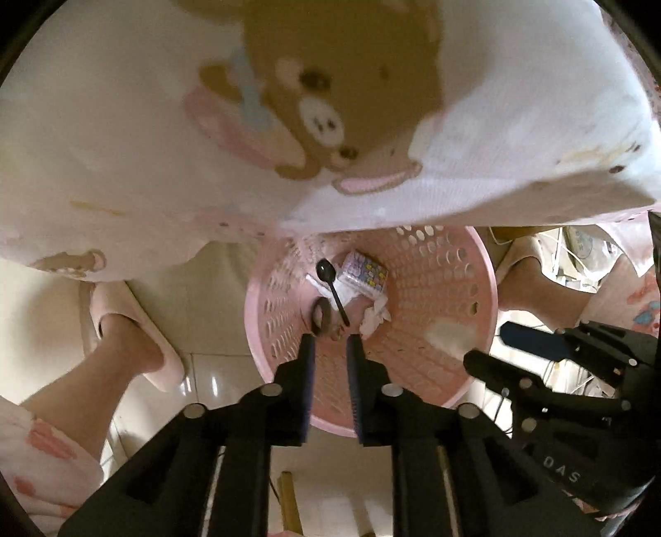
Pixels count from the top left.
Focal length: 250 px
How far is the point at [342, 60] from me, looking through this camera?
Answer:
1.1 inches
How far is the point at [514, 433] from me, looking through this camera?
Answer:
2.8 inches
How far is the point at [219, 188] from me, looking through this camera?
Answer:
3.1 inches
How far is the point at [400, 164] from me, looking through this camera?
Answer:
2.6 inches
How far is the point at [201, 314] from me, looking through this camera?
Answer:
15.3 inches
